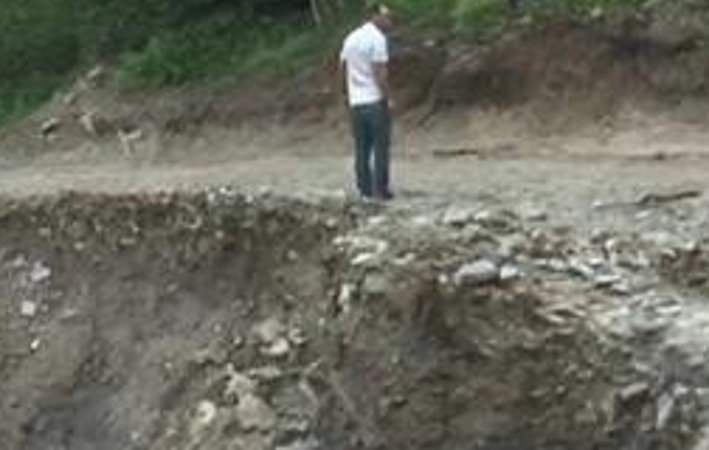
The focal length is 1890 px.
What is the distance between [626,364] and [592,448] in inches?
23.2

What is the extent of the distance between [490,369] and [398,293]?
1258 millimetres

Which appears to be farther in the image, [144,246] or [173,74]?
[173,74]

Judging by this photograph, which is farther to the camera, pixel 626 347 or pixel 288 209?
pixel 288 209

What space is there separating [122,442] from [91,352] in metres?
1.21

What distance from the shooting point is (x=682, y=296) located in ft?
42.0

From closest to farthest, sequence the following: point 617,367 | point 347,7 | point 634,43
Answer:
1. point 617,367
2. point 634,43
3. point 347,7

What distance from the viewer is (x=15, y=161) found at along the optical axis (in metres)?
26.4

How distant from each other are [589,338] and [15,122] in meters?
16.4

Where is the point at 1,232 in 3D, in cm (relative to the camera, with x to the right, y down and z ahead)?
(-354, 7, 1913)

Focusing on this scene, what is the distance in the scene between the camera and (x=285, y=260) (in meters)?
16.3

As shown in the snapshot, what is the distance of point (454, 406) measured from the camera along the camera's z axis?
13.7 m

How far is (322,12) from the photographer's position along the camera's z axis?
1001 inches

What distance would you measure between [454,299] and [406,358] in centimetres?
61

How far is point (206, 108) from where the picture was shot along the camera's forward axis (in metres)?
25.1

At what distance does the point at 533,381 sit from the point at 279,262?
12.7ft

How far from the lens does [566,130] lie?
68.3ft

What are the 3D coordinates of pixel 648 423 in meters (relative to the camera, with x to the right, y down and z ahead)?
(1.85, 1.25, 11.92)

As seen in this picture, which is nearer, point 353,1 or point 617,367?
point 617,367

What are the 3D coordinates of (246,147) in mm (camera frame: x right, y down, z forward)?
(-1373, -984, 24002)

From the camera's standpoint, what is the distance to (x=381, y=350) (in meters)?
14.4

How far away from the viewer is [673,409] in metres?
11.7

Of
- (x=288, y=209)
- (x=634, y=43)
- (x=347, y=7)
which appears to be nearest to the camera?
(x=288, y=209)
